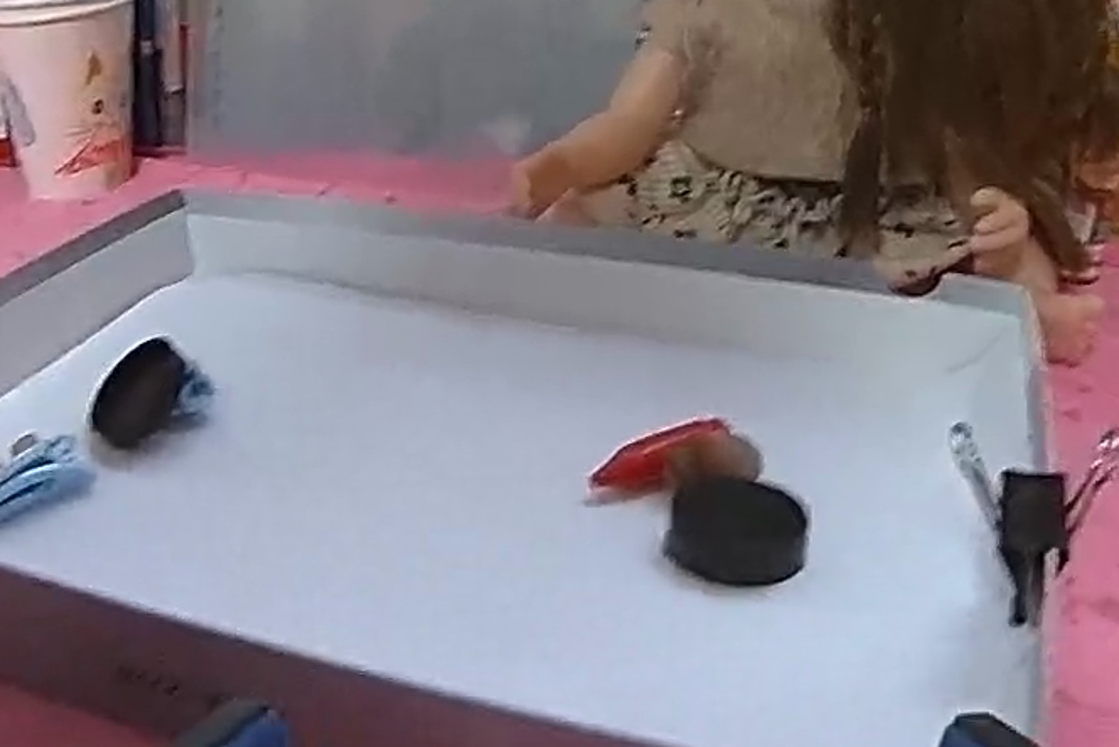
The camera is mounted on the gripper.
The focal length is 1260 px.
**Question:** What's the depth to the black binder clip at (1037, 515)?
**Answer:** approximately 25.8 centimeters

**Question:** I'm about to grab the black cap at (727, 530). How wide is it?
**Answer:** approximately 3.2 centimeters

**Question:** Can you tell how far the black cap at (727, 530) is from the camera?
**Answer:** approximately 28.9 centimeters

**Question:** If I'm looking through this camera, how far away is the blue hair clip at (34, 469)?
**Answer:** approximately 29.7 centimeters

